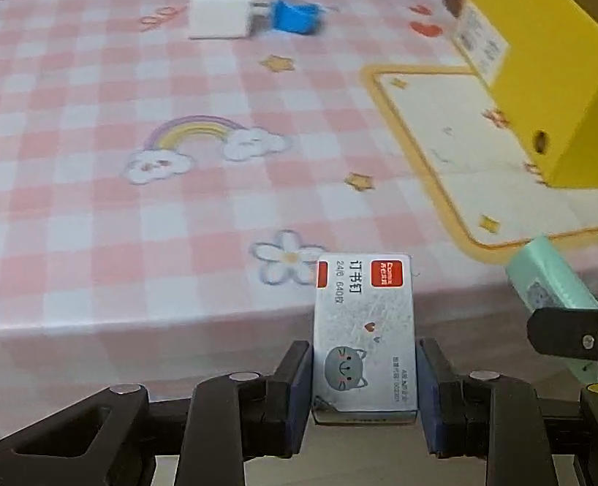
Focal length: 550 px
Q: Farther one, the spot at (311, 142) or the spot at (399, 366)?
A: spot at (311, 142)
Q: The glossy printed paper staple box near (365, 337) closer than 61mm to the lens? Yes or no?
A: no
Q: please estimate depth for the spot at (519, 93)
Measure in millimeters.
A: 384
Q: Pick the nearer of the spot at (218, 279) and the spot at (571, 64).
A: spot at (218, 279)
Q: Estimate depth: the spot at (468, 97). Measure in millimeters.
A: 423
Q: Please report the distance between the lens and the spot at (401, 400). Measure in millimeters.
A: 140
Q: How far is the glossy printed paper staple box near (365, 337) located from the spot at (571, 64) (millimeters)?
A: 274
